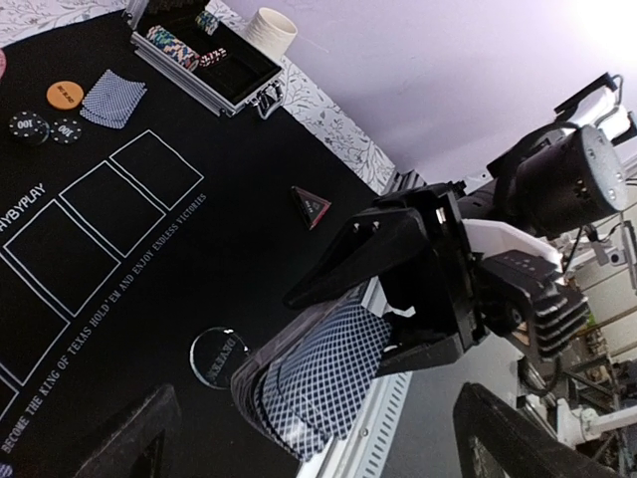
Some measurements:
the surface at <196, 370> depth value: 0.280 m
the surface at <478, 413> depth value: 0.078 m
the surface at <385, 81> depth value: 0.699 m
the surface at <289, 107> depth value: 0.585 m
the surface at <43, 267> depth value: 0.231 m
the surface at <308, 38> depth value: 0.705 m
